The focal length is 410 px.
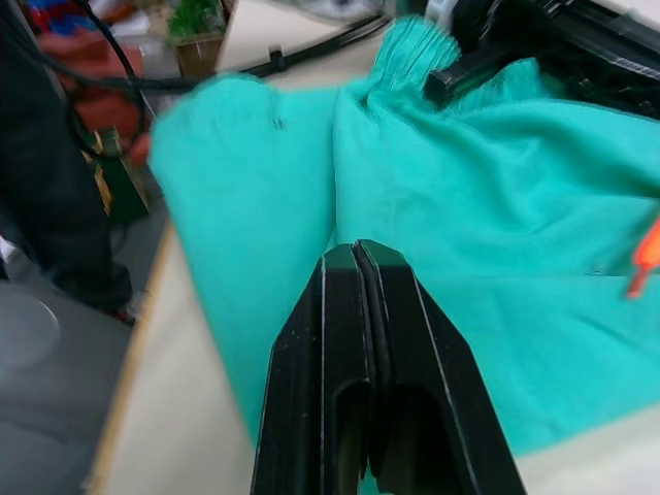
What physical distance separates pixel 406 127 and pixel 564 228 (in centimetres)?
6.5

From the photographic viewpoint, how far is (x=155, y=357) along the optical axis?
0.387ft

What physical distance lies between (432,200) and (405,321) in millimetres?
76

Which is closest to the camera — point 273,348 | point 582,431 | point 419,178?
point 273,348

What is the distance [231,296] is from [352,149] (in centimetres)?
6.3

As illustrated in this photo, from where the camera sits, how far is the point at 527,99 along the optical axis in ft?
0.54

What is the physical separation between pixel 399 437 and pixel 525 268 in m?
0.08

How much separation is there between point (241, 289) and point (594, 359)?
9.5 centimetres

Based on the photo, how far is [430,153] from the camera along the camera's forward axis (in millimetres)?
146

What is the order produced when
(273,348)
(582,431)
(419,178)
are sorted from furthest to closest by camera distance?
(419,178) → (582,431) → (273,348)

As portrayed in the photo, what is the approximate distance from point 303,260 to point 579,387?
79mm

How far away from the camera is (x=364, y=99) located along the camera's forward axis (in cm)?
16.4

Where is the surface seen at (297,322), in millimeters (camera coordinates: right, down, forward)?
(-5, 13, 68)

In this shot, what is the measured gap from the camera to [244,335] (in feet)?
0.36

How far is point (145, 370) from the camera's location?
0.380ft

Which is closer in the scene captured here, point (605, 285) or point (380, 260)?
point (380, 260)

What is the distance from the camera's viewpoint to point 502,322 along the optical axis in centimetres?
10.5

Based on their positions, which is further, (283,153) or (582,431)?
(283,153)

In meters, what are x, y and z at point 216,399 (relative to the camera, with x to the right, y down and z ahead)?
(-0.032, 0.043, 0.112)

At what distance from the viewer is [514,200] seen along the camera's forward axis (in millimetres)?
130

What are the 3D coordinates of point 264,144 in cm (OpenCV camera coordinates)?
(-2.4, -3.6, 14.8)

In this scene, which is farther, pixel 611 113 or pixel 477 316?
pixel 611 113

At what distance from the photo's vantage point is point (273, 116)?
0.16m
